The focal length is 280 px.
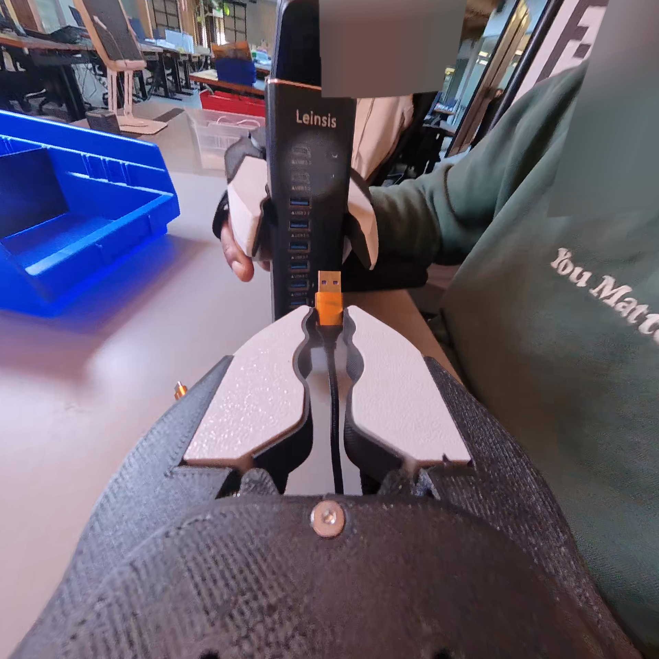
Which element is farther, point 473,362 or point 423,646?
point 473,362

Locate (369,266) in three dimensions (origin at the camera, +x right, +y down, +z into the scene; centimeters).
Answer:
(2.6, -4.1, 17.9)

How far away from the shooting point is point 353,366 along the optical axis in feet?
0.331

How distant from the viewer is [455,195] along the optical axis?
376 mm

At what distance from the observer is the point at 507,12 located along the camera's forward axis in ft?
15.484

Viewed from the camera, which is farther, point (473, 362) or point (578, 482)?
point (473, 362)

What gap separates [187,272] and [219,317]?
9.0 centimetres

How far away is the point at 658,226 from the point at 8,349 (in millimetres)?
476

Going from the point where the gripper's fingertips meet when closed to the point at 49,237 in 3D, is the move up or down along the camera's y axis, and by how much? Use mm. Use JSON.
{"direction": "up", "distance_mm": 99}

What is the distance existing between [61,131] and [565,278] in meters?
0.544

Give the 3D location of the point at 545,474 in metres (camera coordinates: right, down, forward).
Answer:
(0.162, 0.109, 0.207)

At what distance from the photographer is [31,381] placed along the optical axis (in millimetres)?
199

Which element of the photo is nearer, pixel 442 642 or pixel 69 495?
pixel 442 642

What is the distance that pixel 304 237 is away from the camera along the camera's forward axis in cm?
18.2

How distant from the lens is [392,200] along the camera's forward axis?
37.9 centimetres

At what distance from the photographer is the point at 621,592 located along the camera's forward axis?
166 millimetres

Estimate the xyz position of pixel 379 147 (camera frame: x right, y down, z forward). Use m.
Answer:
(0.205, -0.743, 1.129)

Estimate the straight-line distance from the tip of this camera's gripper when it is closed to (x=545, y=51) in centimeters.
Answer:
71.9

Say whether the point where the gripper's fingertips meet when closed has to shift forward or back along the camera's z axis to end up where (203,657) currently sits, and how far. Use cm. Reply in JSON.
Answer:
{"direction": "back", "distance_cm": 10.8}

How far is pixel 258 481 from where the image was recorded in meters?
0.059

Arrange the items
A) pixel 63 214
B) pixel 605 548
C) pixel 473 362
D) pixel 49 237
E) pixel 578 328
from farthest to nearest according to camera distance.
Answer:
pixel 63 214, pixel 49 237, pixel 473 362, pixel 578 328, pixel 605 548

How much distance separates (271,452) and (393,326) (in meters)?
0.267

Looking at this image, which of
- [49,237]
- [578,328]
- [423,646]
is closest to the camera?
[423,646]

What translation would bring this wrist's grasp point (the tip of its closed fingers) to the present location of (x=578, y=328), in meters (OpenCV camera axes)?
(0.192, 0.008, 0.068)

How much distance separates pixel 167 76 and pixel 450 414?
23.653 ft

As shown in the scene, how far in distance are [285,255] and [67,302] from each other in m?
0.215

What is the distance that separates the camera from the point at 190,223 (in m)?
0.414
